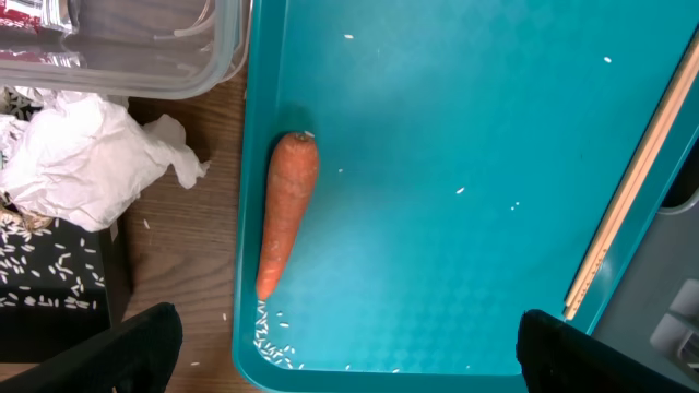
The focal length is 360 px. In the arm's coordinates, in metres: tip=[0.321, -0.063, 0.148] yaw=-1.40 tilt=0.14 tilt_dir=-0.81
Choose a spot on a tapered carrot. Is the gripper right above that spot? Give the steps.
Tapered carrot: at (295, 164)
Spot straight below the gripper: (322, 163)
Offset right in the picture ≈ -0.017 m
Offset up in the picture ≈ 0.008 m
Picture right, in the arm's axes = (cos(yaw), sin(yaw)) = (cos(-1.40), sin(-1.40)) = (0.170, -0.985)
Picture up, in the arm's axes = (-sin(yaw), cos(yaw)) = (0.985, 0.170)
Move = offset right · picture right + offset up · picture up = -0.017 · (0.170, -0.985) + 0.008 · (0.985, 0.170) = (0.005, 0.018) m
Target = tip + move = (0.321, -0.063) + (0.005, 0.018) = (0.326, -0.045) m
Distance to move = √(0.005² + 0.018²) = 0.019 m
Lined up (within 0.02 m)? 0.019 < 0.02, so yes
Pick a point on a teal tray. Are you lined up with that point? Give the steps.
Teal tray: at (474, 103)
Spot straight below the gripper: (322, 163)
Offset right in the picture ≈ 0.099 m
Offset up in the picture ≈ 0.039 m
Picture right, in the arm's axes = (cos(yaw), sin(yaw)) = (cos(-1.40), sin(-1.40)) = (0.170, -0.985)
Picture up, in the arm's axes = (-sin(yaw), cos(yaw)) = (0.985, 0.170)
Move = offset right · picture right + offset up · picture up = 0.099 · (0.170, -0.985) + 0.039 · (0.985, 0.170) = (0.055, -0.091) m
Target = tip + move = (0.321, -0.063) + (0.055, -0.091) = (0.376, -0.154) m
Distance to move = √(0.055² + (-0.091)²) = 0.106 m
Lined up (within 0.02 m)? 0.106 ≥ 0.02, so no
